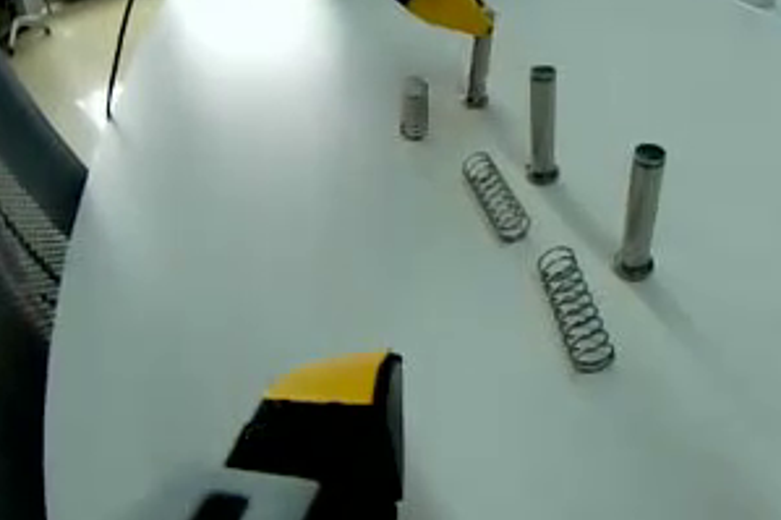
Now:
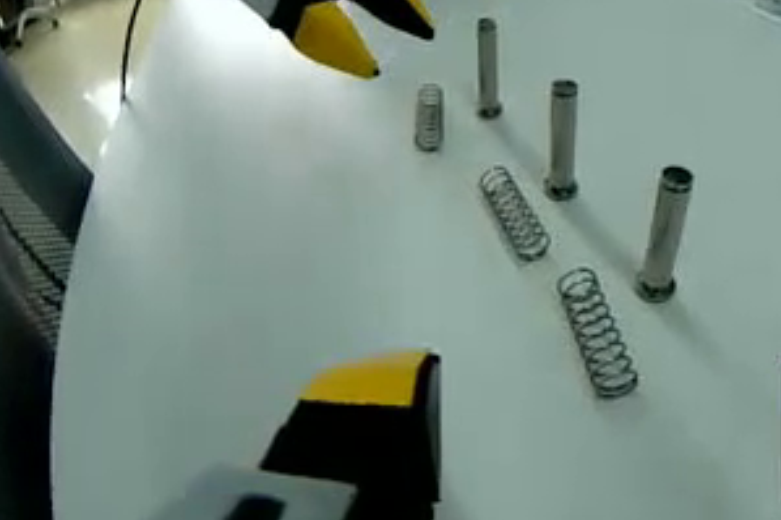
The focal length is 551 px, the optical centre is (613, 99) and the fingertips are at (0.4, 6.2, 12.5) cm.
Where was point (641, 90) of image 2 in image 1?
[625, 80]
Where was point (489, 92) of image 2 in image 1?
[476, 84]
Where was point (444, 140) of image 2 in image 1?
[428, 129]
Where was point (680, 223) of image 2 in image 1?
[654, 200]
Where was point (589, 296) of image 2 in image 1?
[567, 274]
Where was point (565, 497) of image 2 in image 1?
[542, 475]
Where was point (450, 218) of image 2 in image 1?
[434, 203]
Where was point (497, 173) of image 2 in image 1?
[479, 159]
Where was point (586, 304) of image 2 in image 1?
[564, 282]
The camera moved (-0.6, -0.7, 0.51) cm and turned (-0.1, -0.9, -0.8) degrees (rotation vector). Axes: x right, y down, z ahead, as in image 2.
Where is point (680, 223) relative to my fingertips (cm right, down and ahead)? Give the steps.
Same point in image 1: (654, 200)
Lens distortion: too large to triangulate
Depth: about 19.1 cm
Right of the camera = (x - centre x) * depth / focal length = (680 - 613) * 19.1 / 551 = 2.3 cm
Down from the camera = (y - centre y) * depth / focal length = (223 - 99) * 19.1 / 551 = 4.3 cm
Offset = (right, down, depth) - fingertips = (2.3, 4.3, 19.1) - (0.4, 6.2, 12.5) = (1.9, -1.9, 6.6) cm
Between the fingers? no
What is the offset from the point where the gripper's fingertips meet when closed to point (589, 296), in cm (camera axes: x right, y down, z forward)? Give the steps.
Same point in image 1: (567, 274)
Lens distortion: too large to triangulate
Depth: about 19.2 cm
Right of the camera: about -0.9 cm
Down from the camera: about 7.2 cm
Offset = (right, down, depth) - fingertips = (-0.9, 7.2, 19.2) - (0.4, 6.2, 12.5) = (-1.3, 1.0, 6.7) cm
Between the fingers? no
